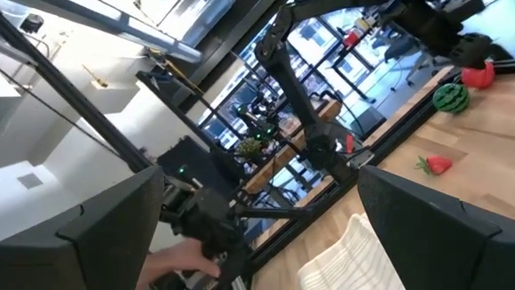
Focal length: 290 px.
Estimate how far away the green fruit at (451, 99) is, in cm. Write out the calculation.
Real size: about 5.7 cm
Edges: (451, 84), (451, 112)
Size in the image = 112 - 84 = 28 px
Depth = focal length * real size / size in the image = 290 * 5.7 / 28 = 59.0 cm
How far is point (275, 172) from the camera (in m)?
1.81
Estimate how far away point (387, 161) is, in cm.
66.8
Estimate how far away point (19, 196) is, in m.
3.61
